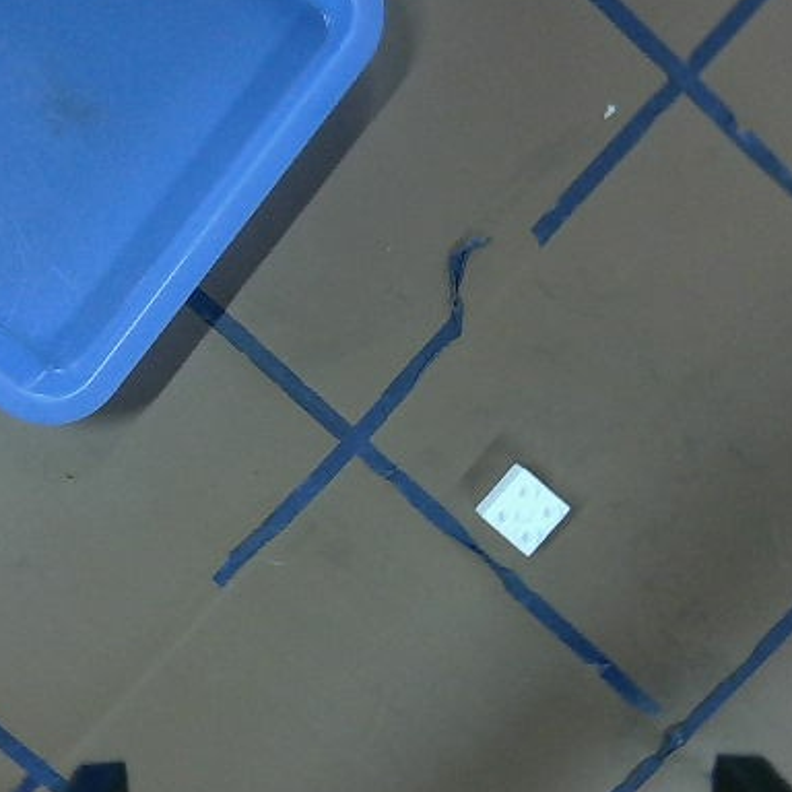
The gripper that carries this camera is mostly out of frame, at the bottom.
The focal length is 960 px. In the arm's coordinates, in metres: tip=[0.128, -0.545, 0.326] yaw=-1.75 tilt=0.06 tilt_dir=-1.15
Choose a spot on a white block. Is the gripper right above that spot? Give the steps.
White block: pixel (520, 506)
Spot straight below the gripper: (338, 498)
Error right in the image ~ 0.089 m
Error up in the image ~ -0.003 m
Image right, in the arm's axes = (cos(yaw), sin(yaw)) = (cos(-1.75), sin(-1.75)) = (-0.178, -0.984)
Image up, in the arm's axes = (-sin(yaw), cos(yaw)) = (0.984, -0.178)
Move = error right * image right + error up * image up = 0.089 * (-0.178, -0.984) + (-0.003) * (0.984, -0.178) = (-0.019, -0.087) m
New position = tip + move = (0.128, -0.545) + (-0.019, -0.087) = (0.109, -0.632) m
Distance to move = sqrt((-0.019)**2 + (-0.087)**2) = 0.089 m
Lined up (within 0.02 m)? 0.089 >= 0.02, so no
